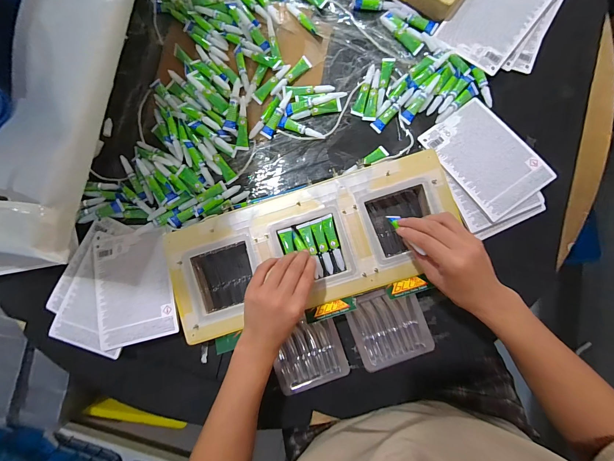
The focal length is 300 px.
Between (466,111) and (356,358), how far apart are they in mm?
417

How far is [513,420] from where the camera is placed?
16.97 inches

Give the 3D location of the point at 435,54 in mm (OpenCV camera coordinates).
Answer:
(202, -276, 464)

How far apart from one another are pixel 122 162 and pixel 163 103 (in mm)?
117

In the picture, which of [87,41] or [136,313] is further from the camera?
[136,313]

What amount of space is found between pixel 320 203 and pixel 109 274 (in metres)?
0.344

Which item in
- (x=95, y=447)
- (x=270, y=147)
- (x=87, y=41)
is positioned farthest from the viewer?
(x=95, y=447)

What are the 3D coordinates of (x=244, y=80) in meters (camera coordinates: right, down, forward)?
(-0.101, -0.243, 0.479)

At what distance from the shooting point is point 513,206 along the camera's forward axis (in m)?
0.426

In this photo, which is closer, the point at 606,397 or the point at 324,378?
the point at 606,397

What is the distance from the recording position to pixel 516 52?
0.463 m

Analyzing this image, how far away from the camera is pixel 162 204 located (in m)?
0.475

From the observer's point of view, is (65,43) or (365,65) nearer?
(65,43)

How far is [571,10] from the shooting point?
0.460m

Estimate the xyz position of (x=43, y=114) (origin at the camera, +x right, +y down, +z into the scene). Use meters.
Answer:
(-0.298, -0.132, 0.335)

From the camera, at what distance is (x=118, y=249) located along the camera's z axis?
469 mm

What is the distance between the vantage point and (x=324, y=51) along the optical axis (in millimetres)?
490

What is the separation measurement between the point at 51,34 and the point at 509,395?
0.764 metres

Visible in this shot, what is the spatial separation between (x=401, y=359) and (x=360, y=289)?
0.119 meters

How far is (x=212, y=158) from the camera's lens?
0.475 metres

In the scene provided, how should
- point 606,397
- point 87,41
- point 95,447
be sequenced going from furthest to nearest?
1. point 95,447
2. point 87,41
3. point 606,397

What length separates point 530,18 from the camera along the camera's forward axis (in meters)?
0.455

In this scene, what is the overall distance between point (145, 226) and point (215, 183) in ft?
0.419
